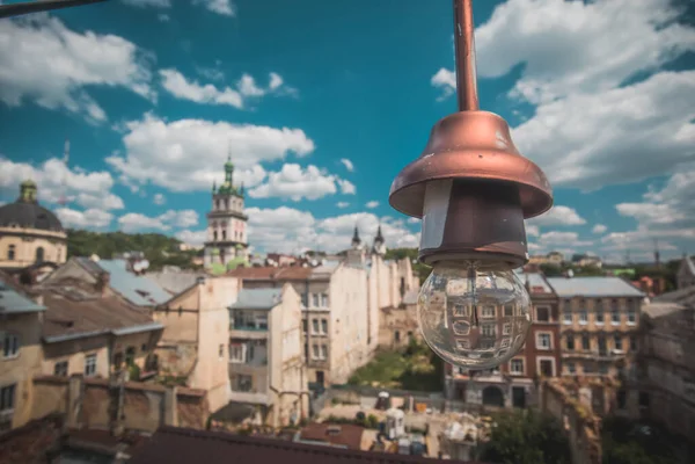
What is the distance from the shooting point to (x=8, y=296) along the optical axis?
15.8 m

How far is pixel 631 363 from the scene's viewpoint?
30109 millimetres

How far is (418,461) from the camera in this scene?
20.9 ft

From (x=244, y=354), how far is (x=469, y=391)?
60.8 feet

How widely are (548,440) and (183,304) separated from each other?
2257 centimetres

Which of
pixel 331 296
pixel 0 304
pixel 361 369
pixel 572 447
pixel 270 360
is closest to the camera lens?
pixel 0 304

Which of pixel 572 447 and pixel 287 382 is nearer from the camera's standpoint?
pixel 572 447

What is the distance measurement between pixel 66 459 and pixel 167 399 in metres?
4.65

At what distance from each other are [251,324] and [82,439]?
12.7m

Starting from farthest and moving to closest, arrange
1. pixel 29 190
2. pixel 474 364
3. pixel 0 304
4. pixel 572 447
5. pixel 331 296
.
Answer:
pixel 29 190
pixel 331 296
pixel 572 447
pixel 0 304
pixel 474 364

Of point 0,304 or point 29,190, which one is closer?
point 0,304

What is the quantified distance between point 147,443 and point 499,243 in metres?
8.87

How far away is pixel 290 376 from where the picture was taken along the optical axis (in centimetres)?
2791

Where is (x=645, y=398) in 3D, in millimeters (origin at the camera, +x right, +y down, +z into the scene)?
(23292, 12980, 29453)

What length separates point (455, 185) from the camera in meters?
1.54

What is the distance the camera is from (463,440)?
19.7 metres

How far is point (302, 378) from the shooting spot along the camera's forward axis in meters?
29.5

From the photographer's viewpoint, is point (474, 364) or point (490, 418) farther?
point (490, 418)

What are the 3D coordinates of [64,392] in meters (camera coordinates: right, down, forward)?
(-12.21, 6.92, 16.27)

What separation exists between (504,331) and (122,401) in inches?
797

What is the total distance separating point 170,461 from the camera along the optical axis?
7109 mm

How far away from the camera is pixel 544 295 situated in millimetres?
31594

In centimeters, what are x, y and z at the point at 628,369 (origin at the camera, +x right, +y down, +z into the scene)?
(2237, 1093, 3003)
